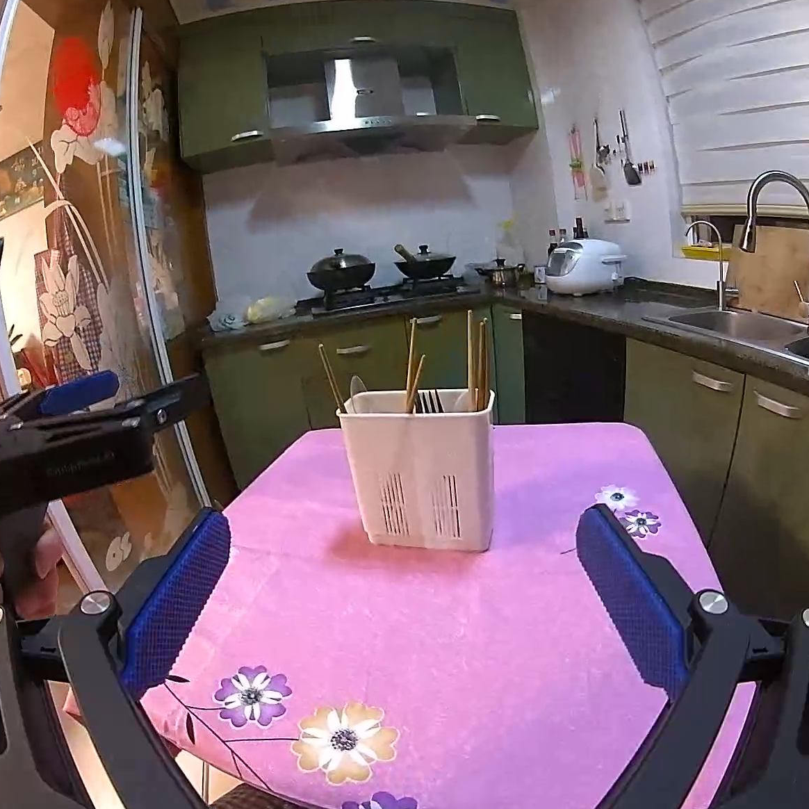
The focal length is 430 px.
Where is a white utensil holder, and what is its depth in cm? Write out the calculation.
Position in the image: (422, 470)
Edges: (351, 471), (493, 471)
Apparent size = 493 - 351 = 142 px
Actual size: about 13.8 cm
Distance from the camera = focal length * actual size / apparent size = 430 * 13.8 / 142 = 41.8 cm
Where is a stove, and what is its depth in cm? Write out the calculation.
Position in the image: (357, 298)
Edges: (297, 308), (465, 282)
Apparent size = sqrt((465 - 297)^2 + (308 - 282)^2) = 170 px
Actual size: about 82.6 cm
Distance from the camera = focal length * actual size / apparent size = 430 * 82.6 / 170 = 208.9 cm
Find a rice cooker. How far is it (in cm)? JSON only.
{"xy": [581, 267], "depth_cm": 142.7}
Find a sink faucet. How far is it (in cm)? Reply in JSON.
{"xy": [723, 292], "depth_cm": 103.3}
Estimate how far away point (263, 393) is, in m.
1.75
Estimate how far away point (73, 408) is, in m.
0.21
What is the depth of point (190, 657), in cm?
30.0
